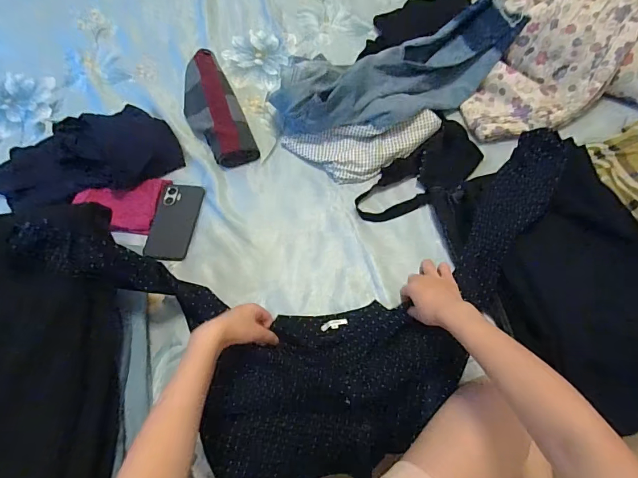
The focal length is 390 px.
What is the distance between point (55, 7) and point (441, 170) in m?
1.093

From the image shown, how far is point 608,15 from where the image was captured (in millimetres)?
748

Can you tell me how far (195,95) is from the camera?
3.015ft

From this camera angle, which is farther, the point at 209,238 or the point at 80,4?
the point at 80,4

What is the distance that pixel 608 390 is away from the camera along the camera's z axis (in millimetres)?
584

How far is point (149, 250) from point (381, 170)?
0.468m

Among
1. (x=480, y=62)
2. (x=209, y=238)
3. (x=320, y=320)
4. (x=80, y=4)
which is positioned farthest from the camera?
(x=80, y=4)

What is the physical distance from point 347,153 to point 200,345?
0.487 metres

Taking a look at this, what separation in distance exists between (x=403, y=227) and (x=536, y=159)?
248 millimetres

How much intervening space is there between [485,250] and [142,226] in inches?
24.78

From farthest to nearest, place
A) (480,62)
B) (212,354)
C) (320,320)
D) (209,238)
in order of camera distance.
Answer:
(480,62), (209,238), (320,320), (212,354)

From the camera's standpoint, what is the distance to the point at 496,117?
79.6cm

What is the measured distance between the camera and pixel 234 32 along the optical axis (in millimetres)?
1026

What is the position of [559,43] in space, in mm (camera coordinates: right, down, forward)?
(484, -393, 783)

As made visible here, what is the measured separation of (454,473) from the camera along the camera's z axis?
49.8 centimetres

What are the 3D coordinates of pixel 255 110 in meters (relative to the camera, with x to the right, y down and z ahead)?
(-0.140, -0.286, 0.908)

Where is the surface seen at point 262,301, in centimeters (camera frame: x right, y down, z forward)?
(-9.6, 11.0, 68.6)

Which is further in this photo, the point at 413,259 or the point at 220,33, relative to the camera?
the point at 220,33

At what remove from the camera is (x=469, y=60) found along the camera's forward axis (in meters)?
0.851

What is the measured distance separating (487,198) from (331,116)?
0.339m

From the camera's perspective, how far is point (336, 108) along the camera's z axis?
2.533 ft

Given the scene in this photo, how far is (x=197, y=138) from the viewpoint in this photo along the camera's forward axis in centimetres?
85.9

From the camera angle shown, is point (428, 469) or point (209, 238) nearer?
point (428, 469)
